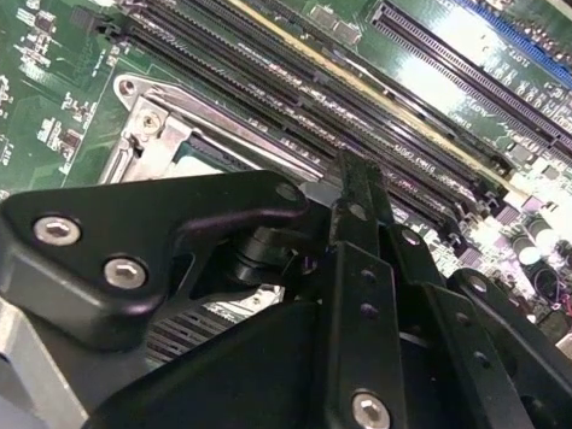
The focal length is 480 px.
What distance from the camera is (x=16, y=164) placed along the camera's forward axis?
0.191 m

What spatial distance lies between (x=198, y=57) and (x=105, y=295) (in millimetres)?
118

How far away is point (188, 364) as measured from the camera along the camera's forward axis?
0.223 ft

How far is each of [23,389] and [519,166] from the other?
6.56 inches

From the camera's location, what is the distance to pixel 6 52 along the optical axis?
171 mm

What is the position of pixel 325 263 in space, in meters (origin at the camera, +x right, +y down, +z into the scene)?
(0.008, 0.010, 0.099)

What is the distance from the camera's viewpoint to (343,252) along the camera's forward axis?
9.6cm

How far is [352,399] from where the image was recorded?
64mm

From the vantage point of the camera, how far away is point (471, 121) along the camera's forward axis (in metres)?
0.166

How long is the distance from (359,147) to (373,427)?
0.123 metres

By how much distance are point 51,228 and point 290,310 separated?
0.133ft

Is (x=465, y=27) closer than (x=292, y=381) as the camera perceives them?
No

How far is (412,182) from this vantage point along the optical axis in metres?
0.176

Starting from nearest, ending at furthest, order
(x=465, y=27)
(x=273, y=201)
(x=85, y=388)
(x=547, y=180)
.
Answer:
(x=85, y=388)
(x=273, y=201)
(x=465, y=27)
(x=547, y=180)

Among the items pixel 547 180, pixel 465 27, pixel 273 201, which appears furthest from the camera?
pixel 547 180

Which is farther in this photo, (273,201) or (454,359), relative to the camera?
(273,201)

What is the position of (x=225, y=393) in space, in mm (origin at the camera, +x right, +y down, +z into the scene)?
(-8, 24, 65)

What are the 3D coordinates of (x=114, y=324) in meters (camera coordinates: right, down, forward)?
(-0.024, 0.015, 0.069)

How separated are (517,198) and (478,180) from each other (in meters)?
0.016

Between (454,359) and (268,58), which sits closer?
(454,359)

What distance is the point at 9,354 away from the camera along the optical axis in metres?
0.077

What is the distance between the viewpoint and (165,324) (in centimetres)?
21.5

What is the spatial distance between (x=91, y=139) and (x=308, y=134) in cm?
8.2
